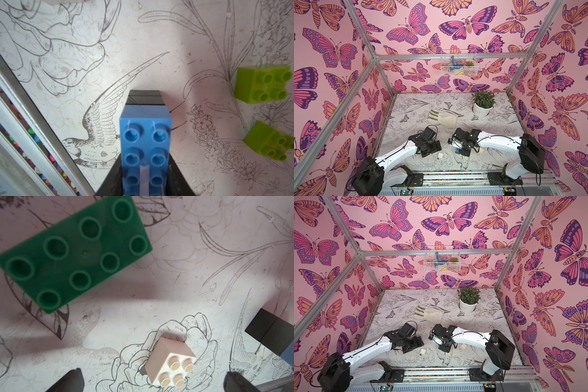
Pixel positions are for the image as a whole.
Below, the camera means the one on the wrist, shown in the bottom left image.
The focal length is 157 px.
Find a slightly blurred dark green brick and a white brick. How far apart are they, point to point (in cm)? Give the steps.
Slightly blurred dark green brick: pixel (74, 250), depth ≈ 7.0 cm
White brick: pixel (170, 362), depth ≈ 12.5 cm
Difference in the image plane ≈ 8.5 cm
Depth difference = 12.5 - 7.0 = 5.5 cm
Straight-line distance = √(difference in the image plane² + depth difference²) = √(8.5² + 5.5²) = 10.1 cm
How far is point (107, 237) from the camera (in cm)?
7.4
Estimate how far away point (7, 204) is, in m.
0.072
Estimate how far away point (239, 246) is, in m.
0.134
